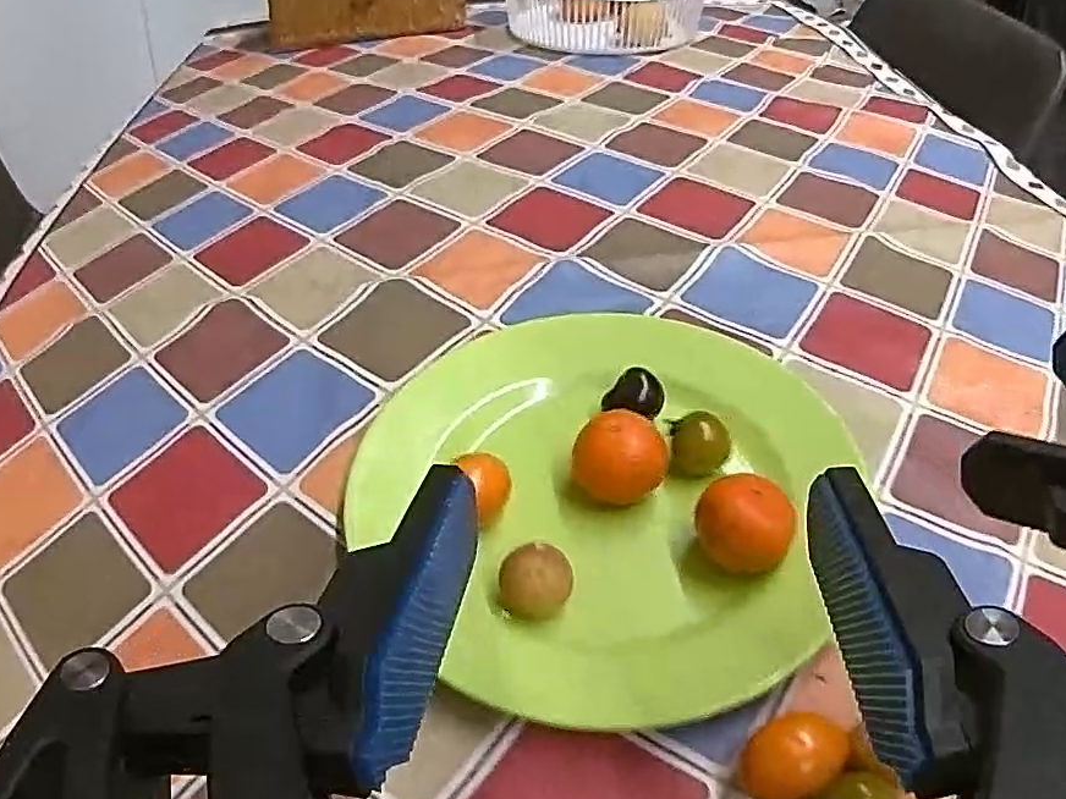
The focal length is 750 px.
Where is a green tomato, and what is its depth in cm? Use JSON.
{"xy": [697, 442], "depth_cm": 31.9}
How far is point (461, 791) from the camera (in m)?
0.209
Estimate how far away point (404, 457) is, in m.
0.312
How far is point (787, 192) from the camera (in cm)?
56.6
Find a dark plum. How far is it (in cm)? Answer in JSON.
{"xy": [633, 394], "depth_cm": 34.2}
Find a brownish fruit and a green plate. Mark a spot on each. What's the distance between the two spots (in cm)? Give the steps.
Brownish fruit: pixel (536, 580), depth ~ 25.5 cm
Green plate: pixel (652, 648), depth ~ 25.3 cm
Offset in the image plane ~ 4.9 cm
Depth offset = 25.5 - 25.3 = 0.2 cm
Total distance = sqrt(offset in the image plane**2 + depth offset**2) = sqrt(4.9**2 + 0.2**2) = 4.9 cm
